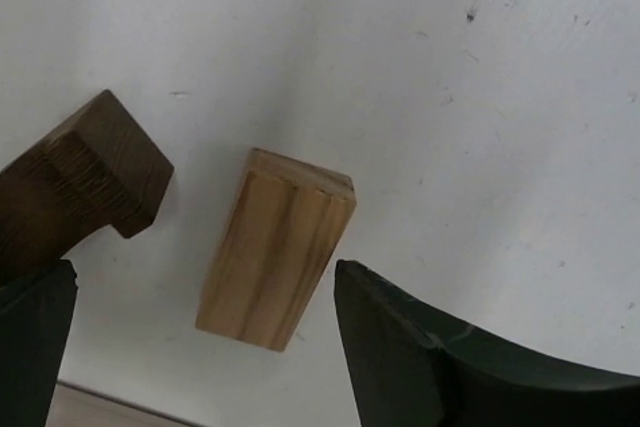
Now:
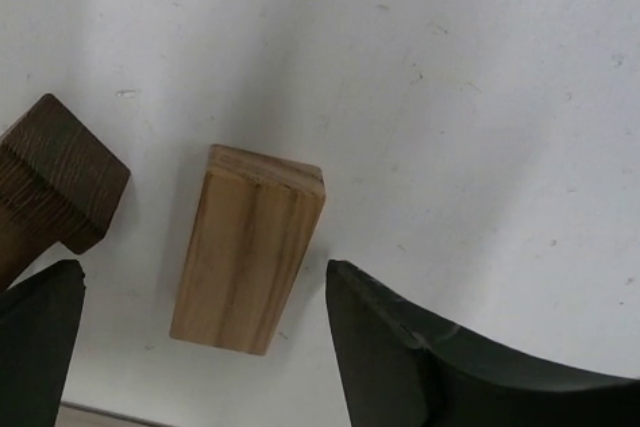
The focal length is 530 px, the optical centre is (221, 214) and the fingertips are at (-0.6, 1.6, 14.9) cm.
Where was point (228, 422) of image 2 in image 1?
[240, 418]
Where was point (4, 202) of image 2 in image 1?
[57, 186]
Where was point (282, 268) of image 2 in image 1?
[309, 267]
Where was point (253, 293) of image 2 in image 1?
[279, 290]
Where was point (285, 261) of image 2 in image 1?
[313, 261]
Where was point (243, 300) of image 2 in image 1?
[269, 296]
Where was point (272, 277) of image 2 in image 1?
[298, 276]
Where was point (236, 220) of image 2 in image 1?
[272, 219]
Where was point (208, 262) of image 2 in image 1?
[240, 258]
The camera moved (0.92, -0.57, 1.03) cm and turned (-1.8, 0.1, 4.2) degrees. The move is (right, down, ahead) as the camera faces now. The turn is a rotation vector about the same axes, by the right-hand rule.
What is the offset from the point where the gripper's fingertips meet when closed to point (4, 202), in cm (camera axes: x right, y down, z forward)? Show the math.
Same point in image 1: (57, 186)
Lens distortion: small
With the camera's turn undone = (57, 186) rotated by (1.8, -0.1, -4.2) degrees = (53, 181)
Parallax in x = 53 − 4 = 49 px
Pixels from centre = 53 − 221 = -168 px
Depth = (focal length × move right − pixels from centre × move ahead) ÷ parallax = (530 × 0.92 − (-168) × 1.03) ÷ 49 = (487.6 − (-173.04)) ÷ 49 = 660.64 ÷ 49 = 13.5 cm
Right of the camera = (x − centre x) × depth ÷ focal length = (4 − 221) × 13.5 ÷ 530 = -5.5 cm
Down from the camera = (y − centre y) × depth ÷ focal length = (202 − 214) × 13.5 ÷ 530 = -0.3 cm
From the fingertips = (right, down, depth) − fingertips = (-5.5, -0.3, 13.5) − (-0.6, 1.6, 14.9) = (-4.9, -1.9, -1.4) cm
Would the fingertips close on that exact spot? no
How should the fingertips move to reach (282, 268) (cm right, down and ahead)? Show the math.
Same point in image 1: (309, 267)
Lens distortion: small
With the camera's turn undone = (309, 267) rotated by (1.8, -0.1, -4.2) degrees = (311, 244)
Parallax in x = 311 − 282 = 29 px
Pixels from centre = 311 − 221 = 90 px
Depth = (focal length × move right − pixels from centre × move ahead) ÷ parallax = (530 × 0.92 − 90 × 1.03) ÷ 29 = (487.6 − 92.7) ÷ 29 = 394.9 ÷ 29 = 13.6 cm
Right of the camera = (x − centre x) × depth ÷ focal length = (282 − 221) × 13.6 ÷ 530 = 1.6 cm
Down from the camera = (y − centre y) × depth ÷ focal length = (268 − 214) × 13.6 ÷ 530 = 1.4 cm
From the fingertips = (right, down, depth) − fingertips = (1.6, 1.4, 13.6) − (-0.6, 1.6, 14.9) = (2.2, -0.2, -1.3) cm
Would the fingertips close on that exact spot? maybe
